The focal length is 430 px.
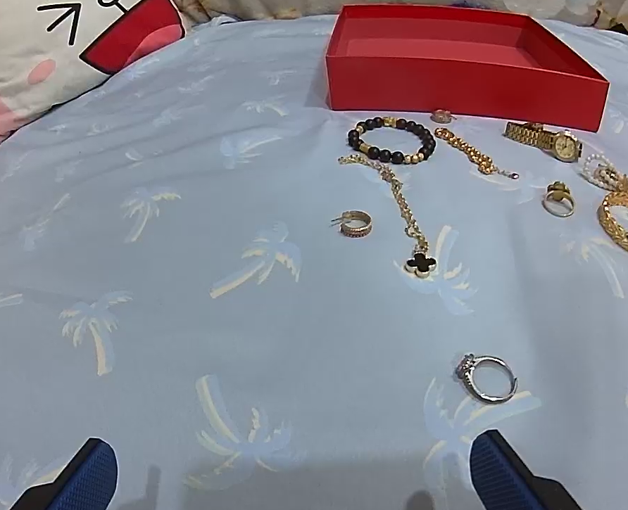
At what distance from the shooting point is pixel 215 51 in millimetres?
542

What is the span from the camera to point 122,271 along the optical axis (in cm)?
21.9

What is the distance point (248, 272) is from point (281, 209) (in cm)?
5.3

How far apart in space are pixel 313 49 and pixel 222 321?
433 millimetres

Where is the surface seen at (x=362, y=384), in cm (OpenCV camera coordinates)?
(1.9, 4.9, 15.8)

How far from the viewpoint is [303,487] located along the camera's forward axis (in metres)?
0.13

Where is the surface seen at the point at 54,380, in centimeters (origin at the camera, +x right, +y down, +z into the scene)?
(-12.0, 5.5, 16.8)

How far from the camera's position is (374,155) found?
0.918 ft

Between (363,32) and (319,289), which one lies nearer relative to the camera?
(319,289)

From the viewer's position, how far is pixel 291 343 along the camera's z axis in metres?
0.17

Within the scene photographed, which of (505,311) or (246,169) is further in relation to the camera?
(246,169)

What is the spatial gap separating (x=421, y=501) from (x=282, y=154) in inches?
9.33

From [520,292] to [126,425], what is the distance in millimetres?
181

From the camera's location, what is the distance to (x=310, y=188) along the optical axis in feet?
0.85

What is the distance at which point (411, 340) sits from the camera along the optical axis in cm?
17.1

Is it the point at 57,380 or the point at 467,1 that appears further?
the point at 467,1

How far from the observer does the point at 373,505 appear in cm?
12.2
